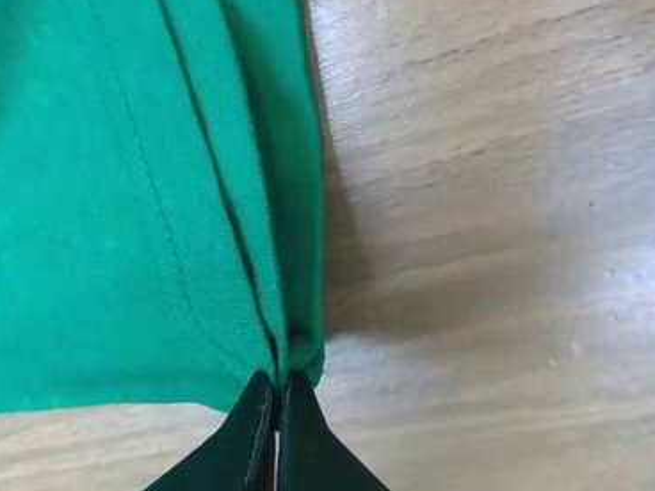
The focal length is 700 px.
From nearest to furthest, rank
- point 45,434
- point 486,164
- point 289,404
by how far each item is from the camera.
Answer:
point 289,404
point 486,164
point 45,434

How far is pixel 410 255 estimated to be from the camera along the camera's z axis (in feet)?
0.508

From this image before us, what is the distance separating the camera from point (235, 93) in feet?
0.486

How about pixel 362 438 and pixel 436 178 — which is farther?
pixel 362 438

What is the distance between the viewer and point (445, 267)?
0.154 metres

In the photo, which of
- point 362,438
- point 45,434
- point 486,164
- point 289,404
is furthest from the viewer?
point 45,434

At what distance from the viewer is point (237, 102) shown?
14.8 cm

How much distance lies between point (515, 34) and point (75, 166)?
0.334 feet

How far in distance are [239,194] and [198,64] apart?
2.9 cm

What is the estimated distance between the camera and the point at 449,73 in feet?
0.463

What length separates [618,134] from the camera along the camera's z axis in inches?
5.41

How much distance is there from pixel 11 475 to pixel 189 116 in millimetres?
130

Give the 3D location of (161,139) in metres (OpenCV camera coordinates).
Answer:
(-0.037, -0.024, 0.157)

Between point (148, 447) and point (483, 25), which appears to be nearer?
point (483, 25)

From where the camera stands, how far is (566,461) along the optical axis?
162mm

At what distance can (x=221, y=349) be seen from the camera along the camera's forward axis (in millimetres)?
169

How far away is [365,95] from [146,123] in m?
0.050

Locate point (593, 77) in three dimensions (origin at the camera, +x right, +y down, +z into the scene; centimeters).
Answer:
(5.0, -3.2, 13.6)

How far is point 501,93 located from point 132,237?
0.293 feet

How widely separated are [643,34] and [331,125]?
6.1 cm

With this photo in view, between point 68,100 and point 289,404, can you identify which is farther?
point 68,100

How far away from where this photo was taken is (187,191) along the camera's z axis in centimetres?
15.9

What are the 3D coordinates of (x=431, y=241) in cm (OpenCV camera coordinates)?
(2.2, -0.1, 15.3)
